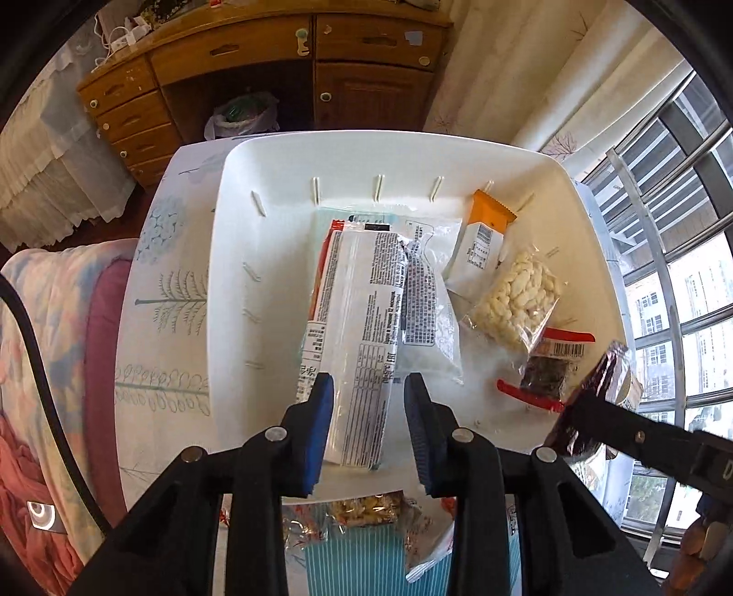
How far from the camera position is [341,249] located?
18.1 centimetres

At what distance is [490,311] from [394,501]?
0.538 ft

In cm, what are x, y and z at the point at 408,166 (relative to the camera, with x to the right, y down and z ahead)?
(3.9, -13.1, 22.9)

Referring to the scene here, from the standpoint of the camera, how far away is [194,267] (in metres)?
0.236

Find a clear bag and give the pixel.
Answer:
(431, 294)

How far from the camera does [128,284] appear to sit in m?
0.224

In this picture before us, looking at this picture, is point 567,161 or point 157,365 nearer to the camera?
point 157,365

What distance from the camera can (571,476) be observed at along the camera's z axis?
5.2cm

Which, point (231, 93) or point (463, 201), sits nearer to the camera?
point (463, 201)

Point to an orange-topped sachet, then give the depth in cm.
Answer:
(486, 229), 25.3 cm

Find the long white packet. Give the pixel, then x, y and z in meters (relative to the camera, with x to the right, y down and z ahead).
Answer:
[355,321], at (-0.005, 0.006, 0.167)

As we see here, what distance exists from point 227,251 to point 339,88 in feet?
2.503

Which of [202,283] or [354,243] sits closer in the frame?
[354,243]

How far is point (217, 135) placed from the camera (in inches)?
33.39

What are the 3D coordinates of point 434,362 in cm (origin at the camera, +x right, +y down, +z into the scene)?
(5.3, 3.9, 20.6)

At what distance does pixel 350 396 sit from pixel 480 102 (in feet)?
1.569

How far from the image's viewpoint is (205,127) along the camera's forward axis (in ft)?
2.648

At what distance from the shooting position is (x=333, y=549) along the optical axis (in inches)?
7.19

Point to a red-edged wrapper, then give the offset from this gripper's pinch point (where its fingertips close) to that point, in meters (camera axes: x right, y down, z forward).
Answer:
(550,367), offset (0.161, 0.014, 0.072)

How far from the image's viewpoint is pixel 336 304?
171mm

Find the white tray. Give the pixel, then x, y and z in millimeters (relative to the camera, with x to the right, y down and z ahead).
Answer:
[238, 220], at (-95, -69, 192)

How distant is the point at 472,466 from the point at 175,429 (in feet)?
0.814
